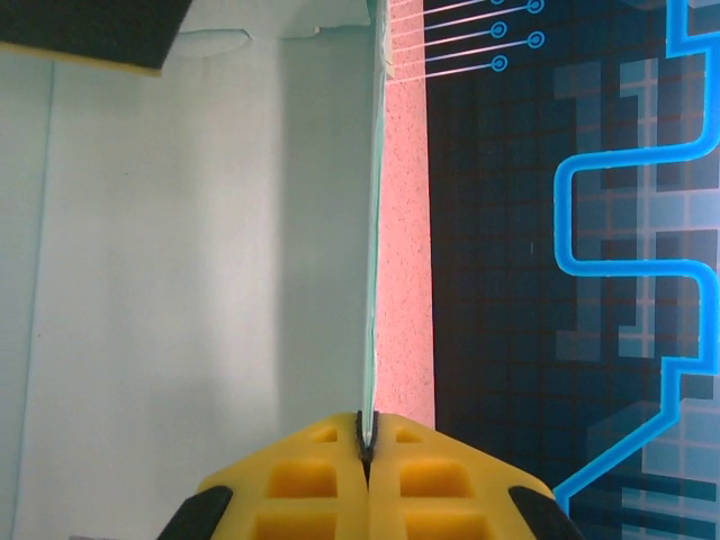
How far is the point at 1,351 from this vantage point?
0.119 meters

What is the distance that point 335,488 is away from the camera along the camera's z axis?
63mm

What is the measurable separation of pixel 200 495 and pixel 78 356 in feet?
0.305

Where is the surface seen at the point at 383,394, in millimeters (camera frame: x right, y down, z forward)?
(19, 105, 388)

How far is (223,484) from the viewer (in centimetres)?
6.3

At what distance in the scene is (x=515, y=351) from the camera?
1.700 ft

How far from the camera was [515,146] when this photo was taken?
0.497 m

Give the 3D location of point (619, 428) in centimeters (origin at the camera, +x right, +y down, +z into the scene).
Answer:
(28.6, 17.0, 48.4)

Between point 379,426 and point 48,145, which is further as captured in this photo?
point 48,145

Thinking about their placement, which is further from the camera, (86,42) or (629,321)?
(629,321)

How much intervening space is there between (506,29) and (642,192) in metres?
0.232

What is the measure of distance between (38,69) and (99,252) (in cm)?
5.5

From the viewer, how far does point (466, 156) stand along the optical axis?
518 millimetres

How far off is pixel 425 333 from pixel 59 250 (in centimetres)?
43.6

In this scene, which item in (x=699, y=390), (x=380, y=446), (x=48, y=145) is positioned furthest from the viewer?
(x=699, y=390)

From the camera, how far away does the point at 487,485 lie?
62 mm

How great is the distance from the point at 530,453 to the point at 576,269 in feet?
0.741

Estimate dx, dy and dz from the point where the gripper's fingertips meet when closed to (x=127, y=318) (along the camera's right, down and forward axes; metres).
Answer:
(-0.074, -0.021, 0.043)

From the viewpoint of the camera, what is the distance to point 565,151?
479 mm

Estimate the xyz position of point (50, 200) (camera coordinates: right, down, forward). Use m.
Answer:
(-0.092, -0.022, 0.129)

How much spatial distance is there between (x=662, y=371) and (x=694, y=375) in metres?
0.029

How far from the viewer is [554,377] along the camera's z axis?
19.87 inches

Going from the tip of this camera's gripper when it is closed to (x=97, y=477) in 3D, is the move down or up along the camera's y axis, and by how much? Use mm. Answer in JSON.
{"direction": "down", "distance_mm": 29}

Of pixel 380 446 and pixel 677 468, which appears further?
pixel 677 468

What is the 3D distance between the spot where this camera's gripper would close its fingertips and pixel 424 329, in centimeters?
43.1

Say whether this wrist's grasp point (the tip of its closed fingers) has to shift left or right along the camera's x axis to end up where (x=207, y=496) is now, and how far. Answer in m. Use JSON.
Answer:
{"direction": "left", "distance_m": 0.023}

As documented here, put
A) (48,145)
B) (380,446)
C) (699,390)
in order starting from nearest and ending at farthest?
1. (380,446)
2. (48,145)
3. (699,390)
